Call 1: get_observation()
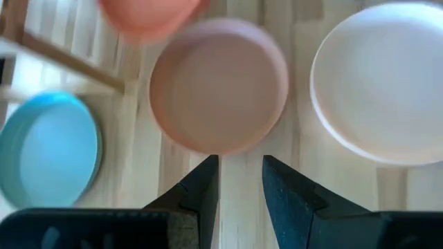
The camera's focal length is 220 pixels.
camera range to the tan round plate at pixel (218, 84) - 31.2 cm.
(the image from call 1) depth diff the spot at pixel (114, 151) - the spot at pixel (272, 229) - 6.1 cm.
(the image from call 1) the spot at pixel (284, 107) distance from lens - 27.4 cm.
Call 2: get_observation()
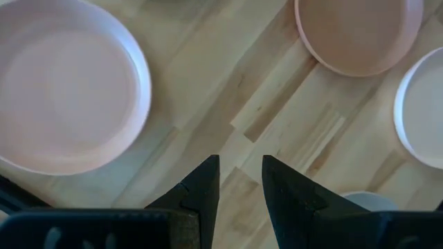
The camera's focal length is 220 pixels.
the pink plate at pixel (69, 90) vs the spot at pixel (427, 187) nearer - The pink plate at pixel (69, 90).
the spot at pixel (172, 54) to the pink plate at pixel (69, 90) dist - 13.2 cm.
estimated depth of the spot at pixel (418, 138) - 34.8 cm.
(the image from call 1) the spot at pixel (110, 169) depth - 32.7 cm.
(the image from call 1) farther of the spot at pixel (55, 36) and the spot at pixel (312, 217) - The spot at pixel (55, 36).
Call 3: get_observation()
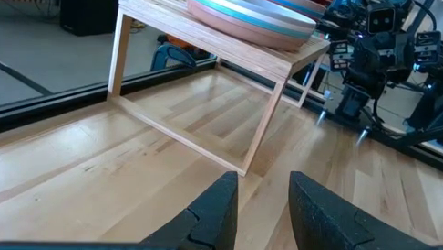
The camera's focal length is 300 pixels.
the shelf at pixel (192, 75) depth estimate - 71.7 cm.
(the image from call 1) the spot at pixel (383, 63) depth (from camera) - 27.0 cm.
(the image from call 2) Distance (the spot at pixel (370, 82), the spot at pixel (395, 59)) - 4.2 cm.
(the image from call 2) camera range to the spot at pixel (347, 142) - 33.4 cm.
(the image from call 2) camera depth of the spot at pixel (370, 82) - 33.0 cm.
